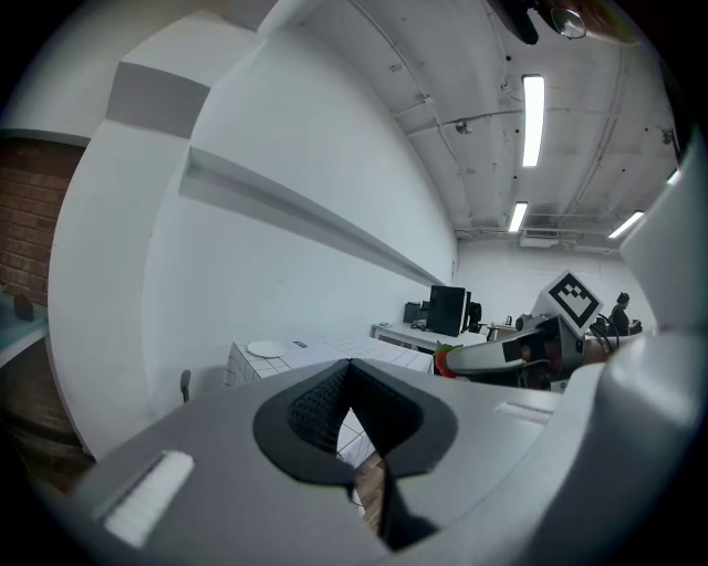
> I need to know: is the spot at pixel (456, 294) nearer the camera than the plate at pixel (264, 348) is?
No
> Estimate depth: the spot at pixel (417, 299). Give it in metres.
Roughly 2.339 metres
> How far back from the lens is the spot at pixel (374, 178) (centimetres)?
Roughly 118.0 centimetres
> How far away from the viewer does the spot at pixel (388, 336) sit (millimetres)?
Roughly 1390 millimetres
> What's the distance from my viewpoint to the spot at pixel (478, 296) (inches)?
Roughly 155.4 inches
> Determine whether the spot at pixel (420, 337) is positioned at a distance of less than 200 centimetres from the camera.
Yes
